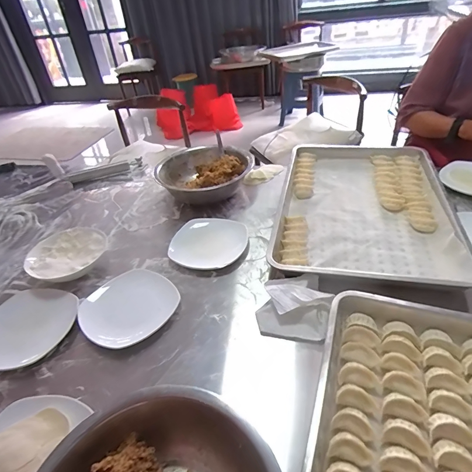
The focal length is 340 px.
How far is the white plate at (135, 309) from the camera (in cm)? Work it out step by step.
Edges: (87, 338), (169, 280)
Real span ≈ 20.2 cm
Apparent span = sqrt((169 - 87)^2 + (338 - 280)^2) = 100 px
Distance = focal length * real span / apparent span = 340 * 20.2 / 100 = 68.7 cm
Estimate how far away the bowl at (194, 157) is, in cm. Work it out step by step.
Edges: (153, 170), (250, 170)
Real span ≈ 29.3 cm
Apparent span = 250 - 153 = 97 px
Distance = focal length * real span / apparent span = 340 * 29.3 / 97 = 102.7 cm
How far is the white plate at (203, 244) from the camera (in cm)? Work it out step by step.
Edges: (169, 243), (247, 245)
Real span ≈ 18.6 cm
Apparent span = sqrt((247 - 169)^2 + (245 - 243)^2) = 78 px
Distance = focal length * real span / apparent span = 340 * 18.6 / 78 = 81.1 cm
